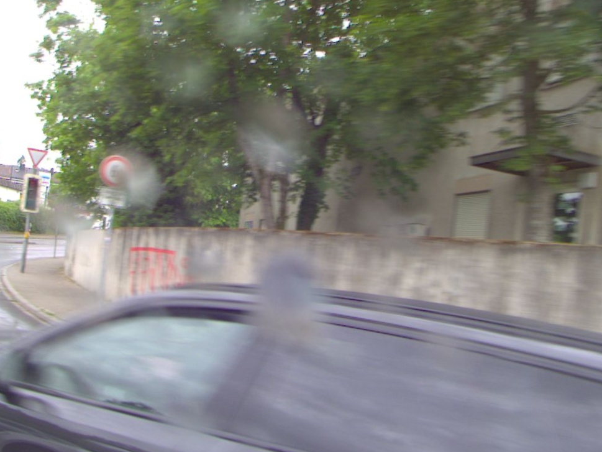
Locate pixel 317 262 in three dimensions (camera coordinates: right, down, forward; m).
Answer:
(0.24, 0.56, 9.70)

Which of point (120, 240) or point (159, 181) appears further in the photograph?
point (159, 181)

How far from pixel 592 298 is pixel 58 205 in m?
24.7

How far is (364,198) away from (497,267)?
1325 cm

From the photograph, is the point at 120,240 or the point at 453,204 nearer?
the point at 120,240

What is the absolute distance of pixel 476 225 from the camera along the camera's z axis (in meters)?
16.1

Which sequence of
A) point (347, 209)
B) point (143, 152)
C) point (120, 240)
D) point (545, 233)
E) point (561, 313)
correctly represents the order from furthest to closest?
1. point (347, 209)
2. point (143, 152)
3. point (120, 240)
4. point (545, 233)
5. point (561, 313)

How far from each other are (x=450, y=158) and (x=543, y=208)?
24.8 ft

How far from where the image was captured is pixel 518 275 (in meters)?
7.89

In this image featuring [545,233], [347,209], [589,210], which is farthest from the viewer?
[347,209]

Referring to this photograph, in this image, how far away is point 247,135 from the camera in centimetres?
1387

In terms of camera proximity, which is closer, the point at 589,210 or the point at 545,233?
the point at 545,233

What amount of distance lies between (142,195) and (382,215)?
7.78m

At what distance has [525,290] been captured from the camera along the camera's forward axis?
7800 millimetres

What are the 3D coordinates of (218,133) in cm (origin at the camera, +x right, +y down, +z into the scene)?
(-217, -230, 1595)

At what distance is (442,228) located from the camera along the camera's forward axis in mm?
17218

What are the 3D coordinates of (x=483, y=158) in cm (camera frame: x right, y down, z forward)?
(385, -136, 1378)

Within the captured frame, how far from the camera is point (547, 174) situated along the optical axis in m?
10.1

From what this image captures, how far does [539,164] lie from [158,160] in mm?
12847

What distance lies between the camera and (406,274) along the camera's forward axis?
8.74 metres

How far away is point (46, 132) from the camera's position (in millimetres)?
25159

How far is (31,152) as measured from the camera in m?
22.1

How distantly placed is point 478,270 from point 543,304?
87 cm
